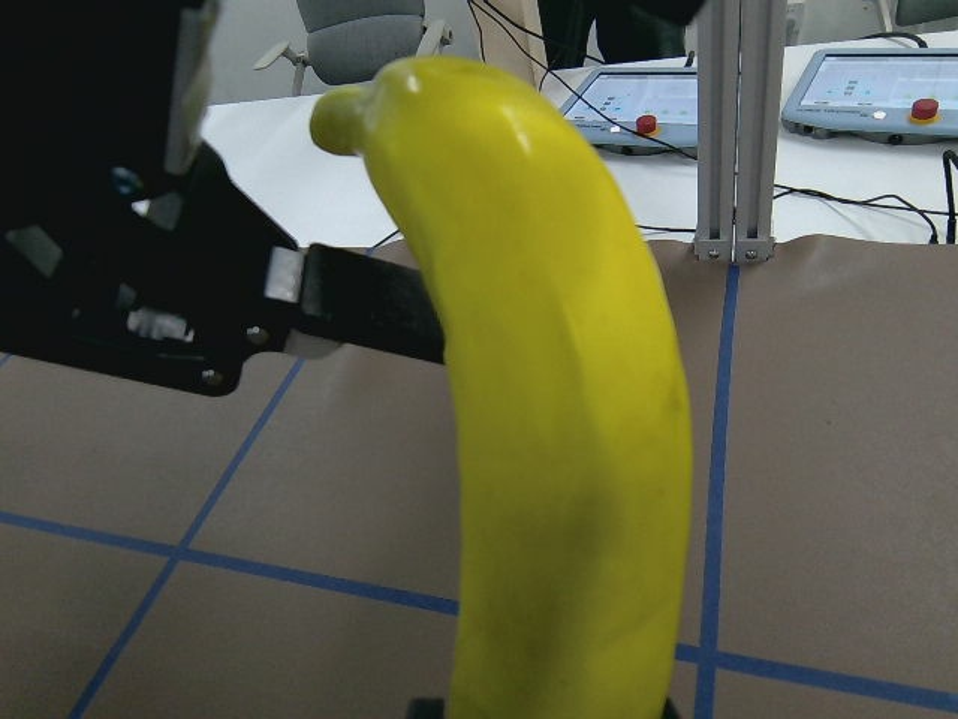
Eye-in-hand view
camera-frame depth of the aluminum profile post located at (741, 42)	510 millimeters.
